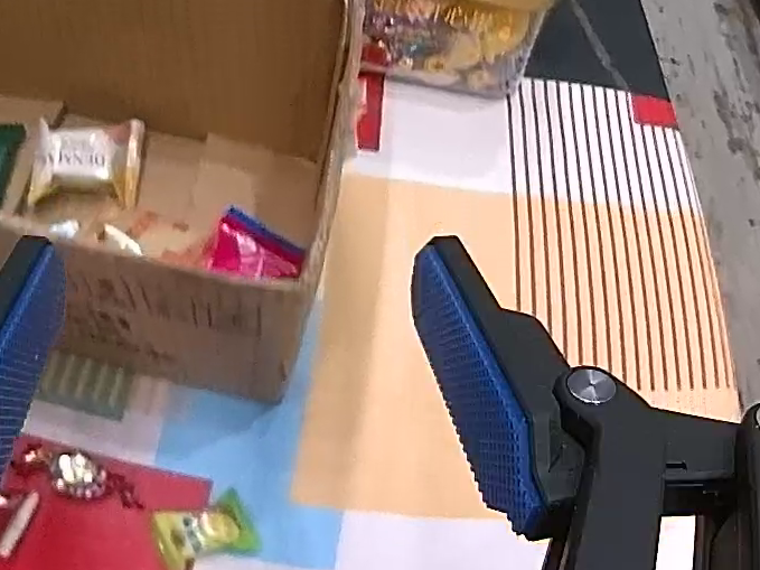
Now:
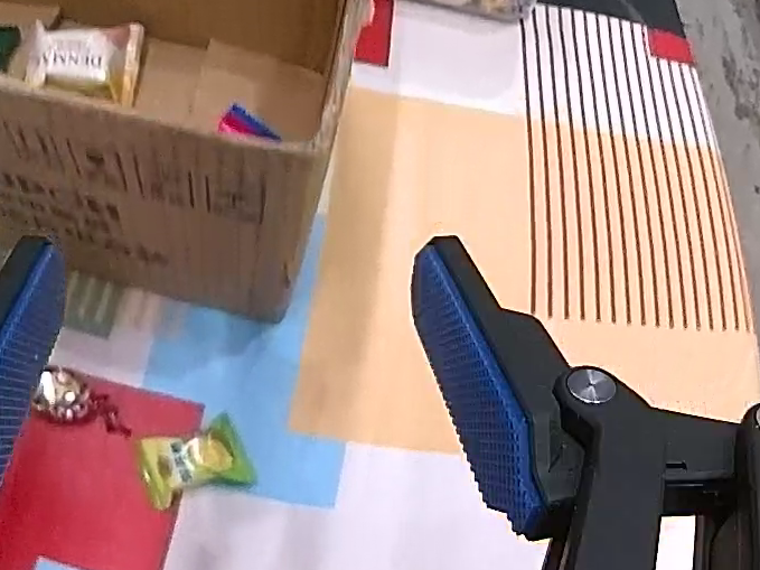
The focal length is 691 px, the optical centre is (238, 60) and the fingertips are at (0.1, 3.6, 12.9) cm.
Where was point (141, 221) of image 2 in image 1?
[149, 328]
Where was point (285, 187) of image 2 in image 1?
[278, 313]
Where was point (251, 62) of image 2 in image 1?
[247, 154]
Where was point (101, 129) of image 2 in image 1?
[110, 266]
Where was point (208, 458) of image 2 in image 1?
[217, 530]
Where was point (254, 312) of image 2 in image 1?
[256, 395]
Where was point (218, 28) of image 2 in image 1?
[216, 123]
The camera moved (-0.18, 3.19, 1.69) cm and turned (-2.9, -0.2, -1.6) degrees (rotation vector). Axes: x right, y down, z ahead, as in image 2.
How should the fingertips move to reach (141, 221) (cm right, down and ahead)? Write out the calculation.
Match in image 1: (149, 328)
Lens distortion: too large to triangulate
Depth ≈ 22.7 cm
Right of the camera ≈ -3.3 cm
Down from the camera ≈ 5.4 cm
From the fingertips = (right, down, depth) − fingertips = (-3.3, 5.4, 22.7) − (0.1, 3.6, 12.9) = (-3.4, 1.8, 9.8) cm
Between the fingers? no
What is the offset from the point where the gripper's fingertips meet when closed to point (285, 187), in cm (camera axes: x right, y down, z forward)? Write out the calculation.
Match in image 1: (278, 313)
Lens distortion: too large to triangulate
Depth ≈ 18.5 cm
Right of the camera = (x − centre x) × depth / focal length = (285 − 238) × 18.5 / 691 = 1.3 cm
Down from the camera = (y − centre y) × depth / focal length = (187 − 60) × 18.5 / 691 = 3.4 cm
From the fingertips = (right, down, depth) − fingertips = (1.3, 3.4, 18.5) − (0.1, 3.6, 12.9) = (1.2, -0.2, 5.6) cm
Between the fingers? no
